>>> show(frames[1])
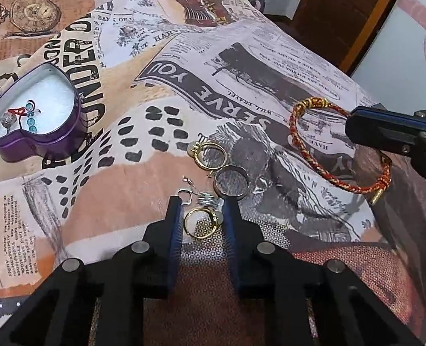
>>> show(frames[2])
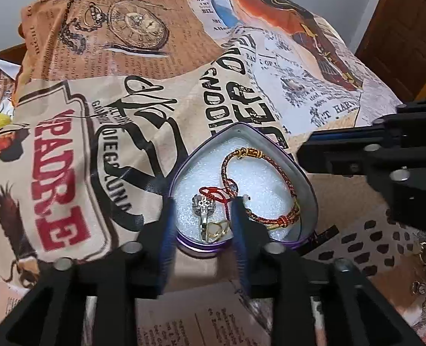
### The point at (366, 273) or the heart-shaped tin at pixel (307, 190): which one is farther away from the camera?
The heart-shaped tin at pixel (307, 190)

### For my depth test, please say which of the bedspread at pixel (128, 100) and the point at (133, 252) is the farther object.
The bedspread at pixel (128, 100)

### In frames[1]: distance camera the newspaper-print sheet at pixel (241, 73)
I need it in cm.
About 22 cm

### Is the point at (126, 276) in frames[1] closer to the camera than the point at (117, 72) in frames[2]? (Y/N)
Y

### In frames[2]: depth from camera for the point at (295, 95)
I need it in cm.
About 25 cm

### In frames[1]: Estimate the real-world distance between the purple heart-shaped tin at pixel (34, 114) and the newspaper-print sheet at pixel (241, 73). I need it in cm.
About 20 cm

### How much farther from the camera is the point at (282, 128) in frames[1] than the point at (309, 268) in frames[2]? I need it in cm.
10 cm

